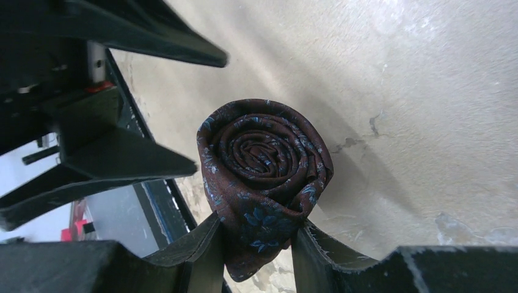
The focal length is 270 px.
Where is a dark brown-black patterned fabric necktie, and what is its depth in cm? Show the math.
Pixel: (267, 164)
Opposite edges: (207, 199), (332, 164)
Span in the image = √((332 − 207)² + (199 − 164)²) = 130 px
True span ≈ 6.4 cm
Distance from the camera = focal length × true span / span in the image = 270 × 6.4 / 130 = 13.3 cm
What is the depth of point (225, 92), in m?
0.262
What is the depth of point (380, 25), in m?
0.153
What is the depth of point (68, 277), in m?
0.031
